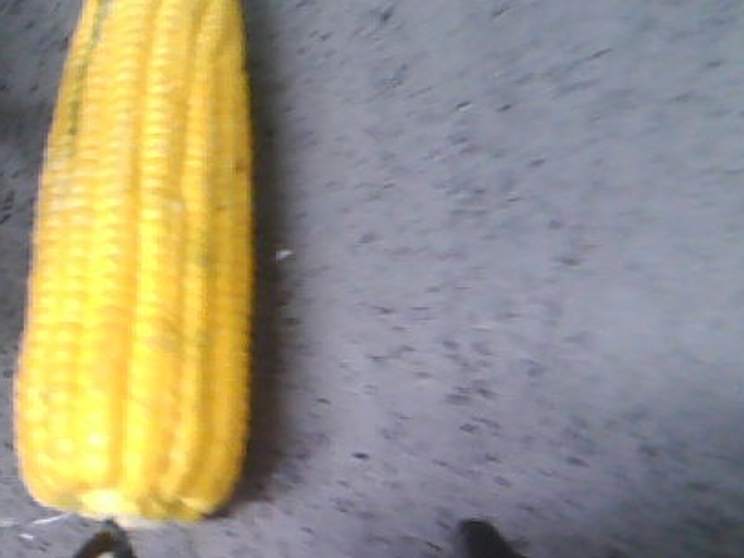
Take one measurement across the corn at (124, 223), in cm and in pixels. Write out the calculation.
Real size ~ 4.8 cm
Opposite edges: (35, 221), (248, 227)
Apparent size = sqrt((248 - 35)**2 + (227 - 221)**2) = 213 px
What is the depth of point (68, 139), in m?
0.206
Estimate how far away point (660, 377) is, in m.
0.214
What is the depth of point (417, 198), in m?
0.239
